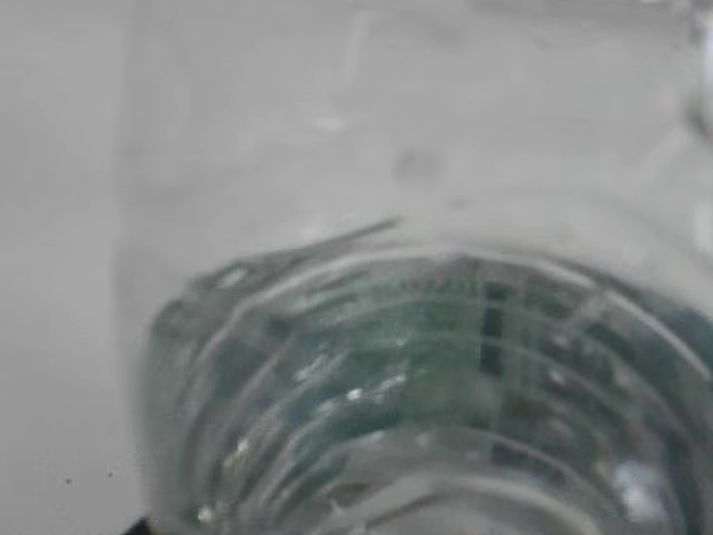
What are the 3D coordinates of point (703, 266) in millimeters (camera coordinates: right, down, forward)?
(120, 0, 274)

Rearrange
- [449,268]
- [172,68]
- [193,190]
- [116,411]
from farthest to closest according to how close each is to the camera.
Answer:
1. [172,68]
2. [193,190]
3. [449,268]
4. [116,411]

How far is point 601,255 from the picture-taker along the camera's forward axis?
0.273 metres

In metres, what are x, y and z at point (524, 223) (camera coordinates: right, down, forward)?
(0.061, -0.016, 0.290)

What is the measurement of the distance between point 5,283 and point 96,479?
8.5 centimetres

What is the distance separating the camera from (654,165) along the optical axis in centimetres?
33.5

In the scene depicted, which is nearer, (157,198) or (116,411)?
(116,411)

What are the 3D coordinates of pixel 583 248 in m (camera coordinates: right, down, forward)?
(0.078, -0.007, 0.275)

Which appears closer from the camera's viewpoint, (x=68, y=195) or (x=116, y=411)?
(x=116, y=411)

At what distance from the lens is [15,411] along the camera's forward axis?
0.661ft

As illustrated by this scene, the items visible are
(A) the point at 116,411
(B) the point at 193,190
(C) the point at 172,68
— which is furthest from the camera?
(C) the point at 172,68

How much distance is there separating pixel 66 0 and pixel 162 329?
30.5 cm

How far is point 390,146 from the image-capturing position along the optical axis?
33.4 centimetres

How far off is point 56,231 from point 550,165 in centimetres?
18.8

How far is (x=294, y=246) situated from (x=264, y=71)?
15.0 cm

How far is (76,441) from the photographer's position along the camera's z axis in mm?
195

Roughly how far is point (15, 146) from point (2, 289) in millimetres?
95

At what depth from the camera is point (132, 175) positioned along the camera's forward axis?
0.996ft

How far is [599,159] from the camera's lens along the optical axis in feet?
1.110

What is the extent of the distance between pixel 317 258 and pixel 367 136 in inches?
4.04

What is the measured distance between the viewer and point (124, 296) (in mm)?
244

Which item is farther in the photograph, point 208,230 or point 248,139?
point 248,139

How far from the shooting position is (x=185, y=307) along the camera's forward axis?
0.234 m
